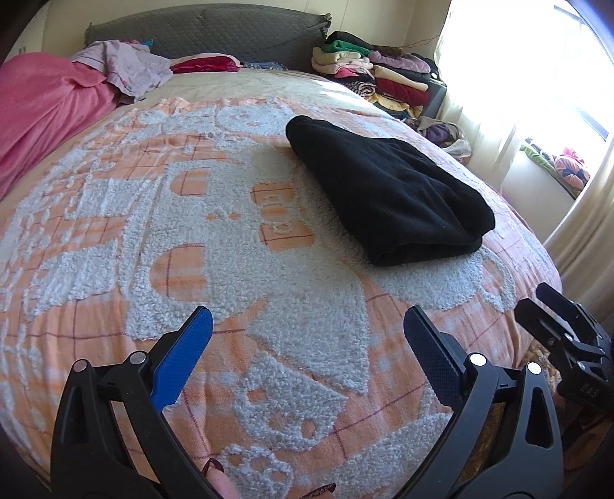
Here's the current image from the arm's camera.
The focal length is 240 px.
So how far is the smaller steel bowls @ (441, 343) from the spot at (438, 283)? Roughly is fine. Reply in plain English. I can't spot any smaller steel bowls.
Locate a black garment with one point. (388, 192)
